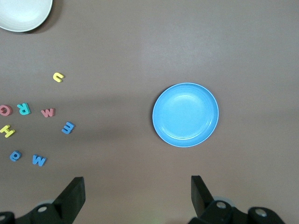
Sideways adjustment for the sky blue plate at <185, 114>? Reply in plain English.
The lateral move that lines the hand up with the sky blue plate at <185, 114> is 12.2 centimetres right.
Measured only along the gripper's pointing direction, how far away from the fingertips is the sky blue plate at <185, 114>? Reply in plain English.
Moving straight along its axis, the tool tip reaches the level of the sky blue plate at <185, 114> after 39.3 centimetres.
